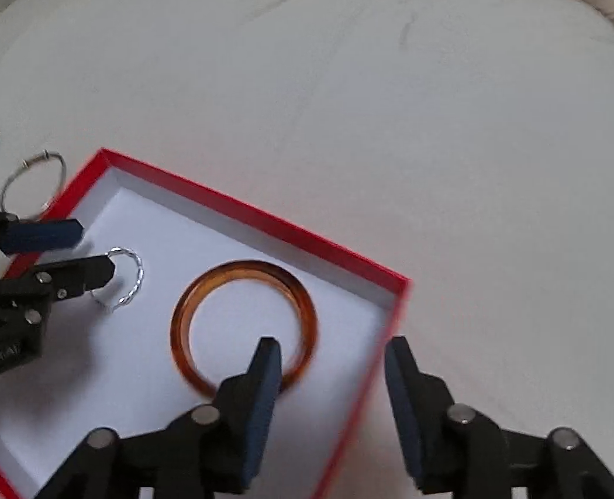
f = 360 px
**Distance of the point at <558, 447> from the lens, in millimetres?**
57 mm

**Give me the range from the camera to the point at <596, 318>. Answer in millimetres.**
182 mm

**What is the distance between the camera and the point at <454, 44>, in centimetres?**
33.5 cm

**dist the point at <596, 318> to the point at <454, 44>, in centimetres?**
32.0 cm

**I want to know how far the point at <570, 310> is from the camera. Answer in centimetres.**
18.5 cm

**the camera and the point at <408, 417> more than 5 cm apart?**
yep

